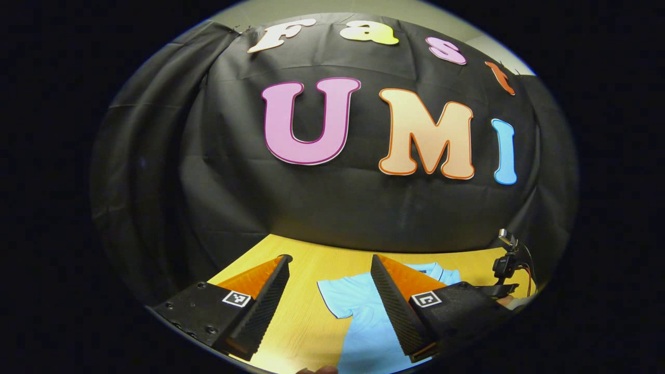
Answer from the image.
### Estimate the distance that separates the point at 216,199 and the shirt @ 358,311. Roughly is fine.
Approx. 25 inches.

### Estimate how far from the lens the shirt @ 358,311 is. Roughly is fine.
Approx. 10 inches.

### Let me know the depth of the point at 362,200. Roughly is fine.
Approx. 19 inches.

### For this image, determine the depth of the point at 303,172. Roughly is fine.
Approx. 19 inches.

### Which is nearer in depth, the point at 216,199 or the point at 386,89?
The point at 386,89.

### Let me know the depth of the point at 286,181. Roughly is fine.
Approx. 20 inches.

